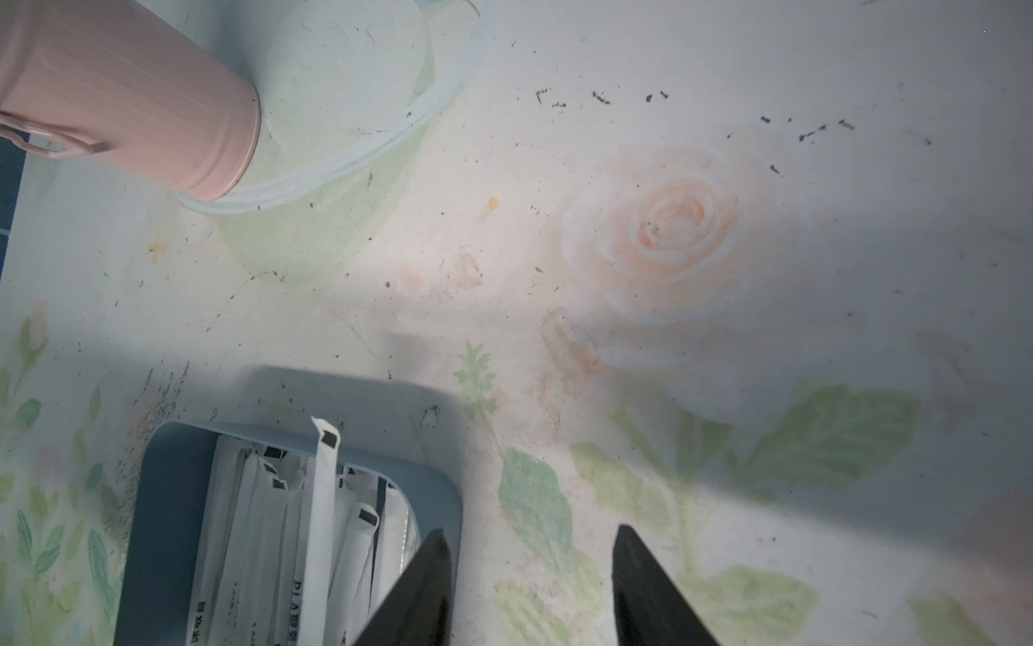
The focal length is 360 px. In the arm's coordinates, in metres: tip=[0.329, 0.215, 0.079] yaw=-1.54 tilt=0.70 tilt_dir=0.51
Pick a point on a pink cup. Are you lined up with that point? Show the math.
Pink cup: at (109, 84)
Spot straight below the gripper: (580, 481)
Gap right in the picture ≈ -0.234 m
Gap up in the picture ≈ 0.187 m
Picture right, in the arm's axes = (cos(yaw), sin(yaw)) = (cos(-1.54), sin(-1.54)) = (0.031, -1.000)
Picture up, in the arm's axes = (-sin(yaw), cos(yaw)) = (1.000, 0.031)
Move = gap right × picture right + gap up × picture up = -0.234 × (0.031, -1.000) + 0.187 × (1.000, 0.031) = (0.180, 0.240) m
New position = tip + move = (0.329, 0.215) + (0.180, 0.240) = (0.509, 0.455) m
Length of the move = √(0.180² + 0.240²) = 0.300 m
Lined up (within 0.02 m)? 0.300 ≥ 0.02, so no
